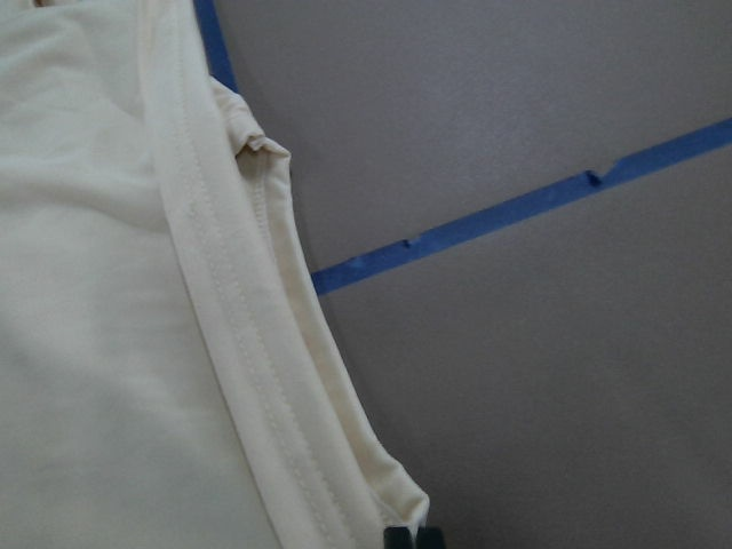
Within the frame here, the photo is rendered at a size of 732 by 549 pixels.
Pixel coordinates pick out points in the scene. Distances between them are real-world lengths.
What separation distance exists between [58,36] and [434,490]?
0.294 meters

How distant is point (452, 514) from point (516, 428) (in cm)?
3.5

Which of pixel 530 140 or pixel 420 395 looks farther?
pixel 530 140

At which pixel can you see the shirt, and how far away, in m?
(104, 286), 0.218 m

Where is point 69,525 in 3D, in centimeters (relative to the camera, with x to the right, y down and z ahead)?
(-10.6, 9.0, 18.7)

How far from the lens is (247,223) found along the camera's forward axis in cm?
20.4

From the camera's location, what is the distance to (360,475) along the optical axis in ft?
0.557

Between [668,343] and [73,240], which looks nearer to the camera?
[668,343]

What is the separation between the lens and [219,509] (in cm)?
17.8

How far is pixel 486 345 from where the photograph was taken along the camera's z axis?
0.187 m

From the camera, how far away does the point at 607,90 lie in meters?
0.218

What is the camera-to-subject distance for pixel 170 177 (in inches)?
8.57

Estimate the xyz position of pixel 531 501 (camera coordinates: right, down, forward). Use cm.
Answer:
(5.2, 7.2, 16.7)

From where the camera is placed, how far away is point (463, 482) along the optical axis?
172 millimetres

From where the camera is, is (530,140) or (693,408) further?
(530,140)

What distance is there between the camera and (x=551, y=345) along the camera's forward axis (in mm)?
183

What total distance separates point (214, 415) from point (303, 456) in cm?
3.9

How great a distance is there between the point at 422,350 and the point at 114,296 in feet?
0.415
